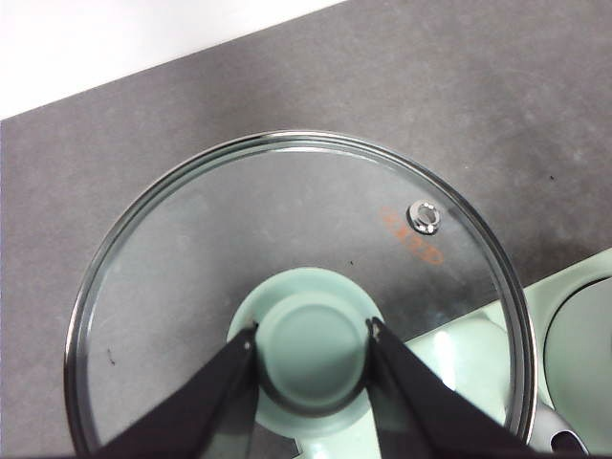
1. Estimate, in the real 3D scene, the distance from pixel (521, 226) to pixel (132, 223).
approximately 0.383 metres
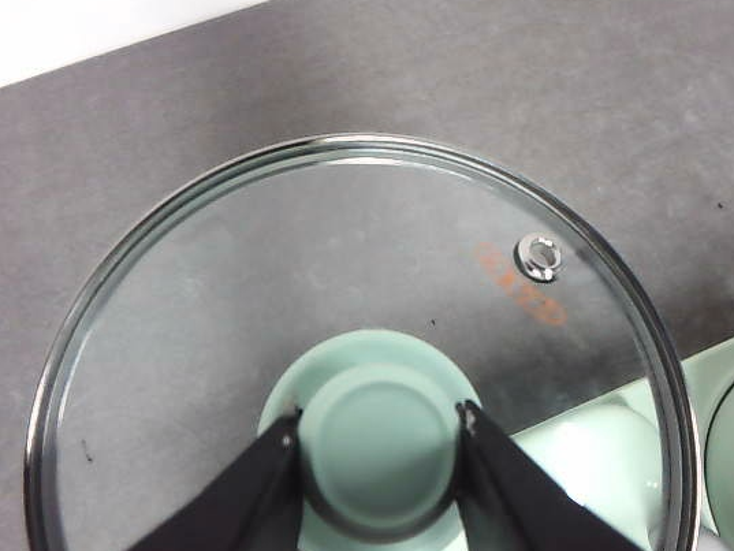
2. Estimate, in the real 3D scene, the distance from pixel (278, 59) to pixel (392, 33).
approximately 0.092 metres
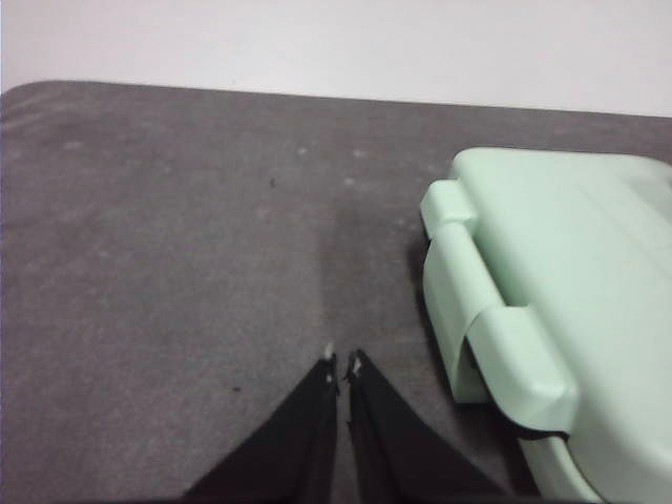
3. Estimate, in the real 3D scene, the distance from pixel (470, 227) to the griddle cover @ (567, 272).
approximately 0.069 metres
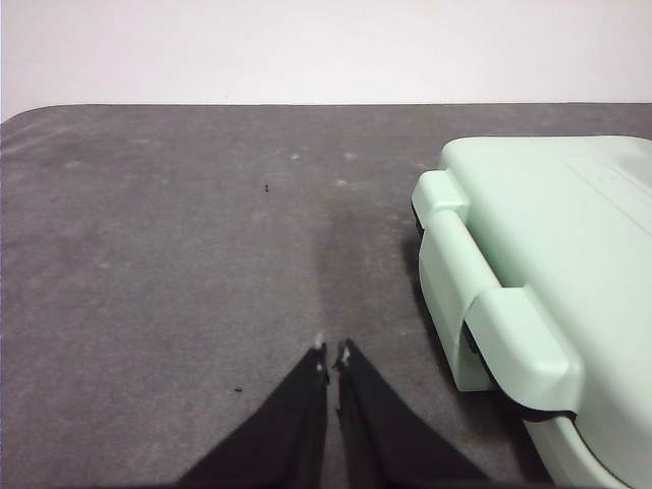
4. Estimate, in the real 3D scene, the distance from the dark grey table @ (163, 235) to pixel (73, 278).
approximately 0.073 metres
